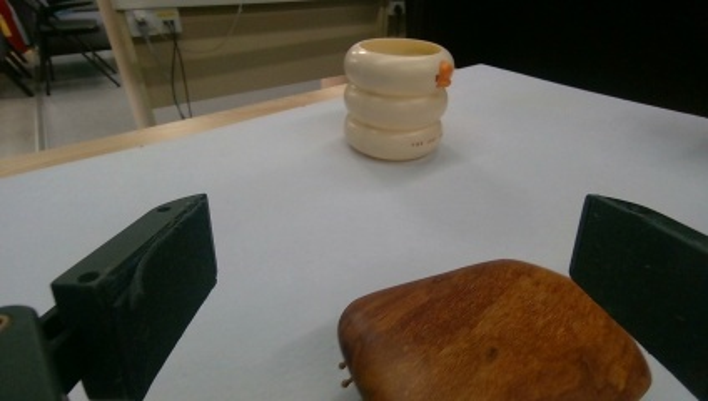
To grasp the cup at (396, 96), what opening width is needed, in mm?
97
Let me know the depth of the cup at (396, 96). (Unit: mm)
321
